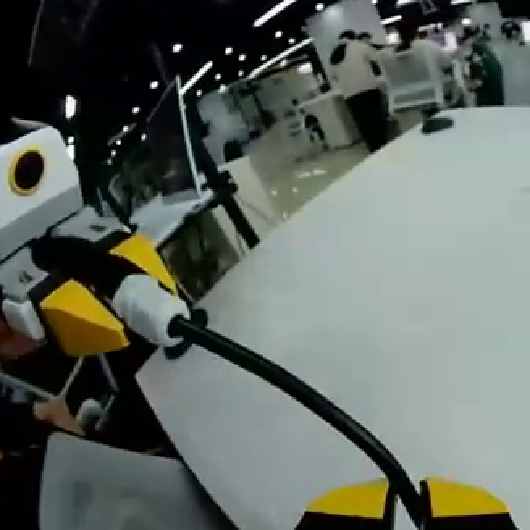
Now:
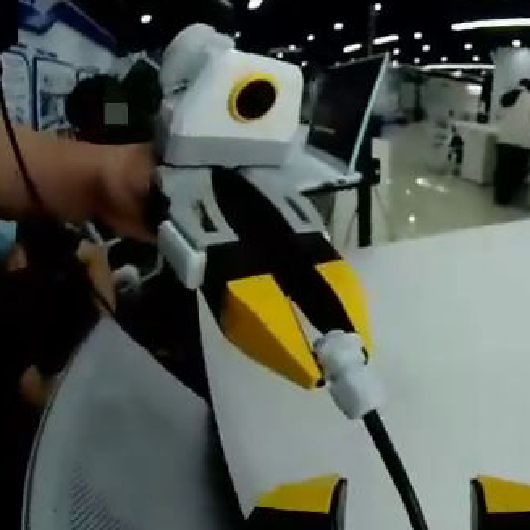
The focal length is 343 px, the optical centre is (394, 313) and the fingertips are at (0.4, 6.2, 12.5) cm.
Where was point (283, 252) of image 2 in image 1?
[82, 259]
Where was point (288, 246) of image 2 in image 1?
[87, 253]
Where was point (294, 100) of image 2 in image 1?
[66, 155]
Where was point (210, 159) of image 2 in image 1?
[23, 238]
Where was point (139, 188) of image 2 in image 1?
out of view
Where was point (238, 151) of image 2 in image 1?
[39, 218]
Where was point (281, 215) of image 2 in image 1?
[82, 238]
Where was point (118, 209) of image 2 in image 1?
out of view
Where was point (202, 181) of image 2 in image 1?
[23, 257]
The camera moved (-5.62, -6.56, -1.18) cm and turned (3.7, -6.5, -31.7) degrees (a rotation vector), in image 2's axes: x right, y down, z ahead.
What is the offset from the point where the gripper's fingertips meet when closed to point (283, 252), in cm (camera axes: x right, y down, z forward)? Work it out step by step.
Same point in image 1: (82, 259)
Lens distortion: too large to triangulate
Depth by eye: about 15.7 cm
Right of the camera: about -5.3 cm
Down from the camera: about -2.9 cm
From the fingertips = (right, down, depth) - fingertips = (-5.3, -2.9, 15.7) - (0.4, 6.2, 12.5) = (-5.7, -9.1, 3.2) cm
Between the fingers? no
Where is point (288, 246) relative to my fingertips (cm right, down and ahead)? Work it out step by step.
Same point in image 1: (87, 253)
Lens distortion: too large to triangulate
Depth by eye: about 15.6 cm
Right of the camera: about -5.1 cm
Down from the camera: about -3.2 cm
From the fingertips = (right, down, depth) - fingertips = (-5.1, -3.2, 15.6) - (0.4, 6.2, 12.5) = (-5.5, -9.4, 3.1) cm
Between the fingers? no
